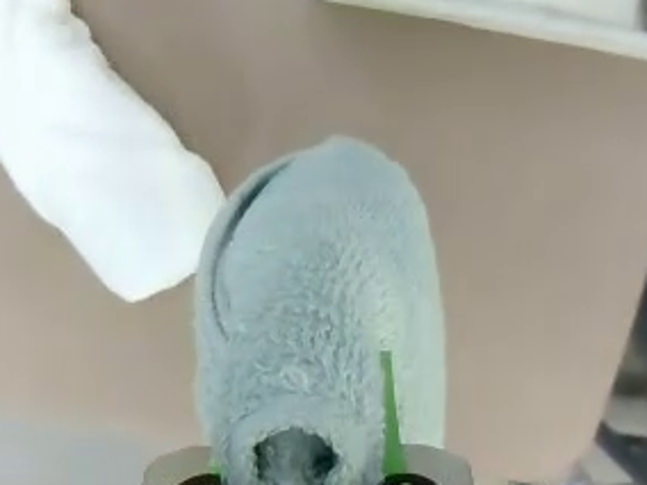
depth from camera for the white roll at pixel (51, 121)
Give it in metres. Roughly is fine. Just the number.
0.40

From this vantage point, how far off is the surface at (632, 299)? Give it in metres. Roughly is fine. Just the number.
0.52

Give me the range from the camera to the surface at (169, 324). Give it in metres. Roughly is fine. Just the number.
0.51

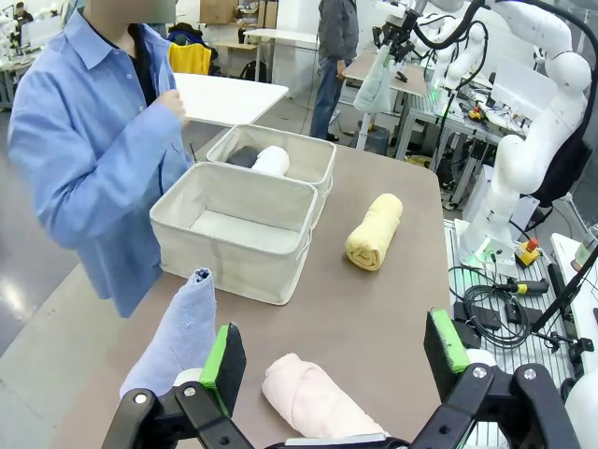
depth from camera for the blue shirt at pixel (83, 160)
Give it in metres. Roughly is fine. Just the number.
0.48

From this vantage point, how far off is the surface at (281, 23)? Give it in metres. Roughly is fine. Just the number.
3.34

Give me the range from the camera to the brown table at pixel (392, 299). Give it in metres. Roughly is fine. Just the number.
0.67

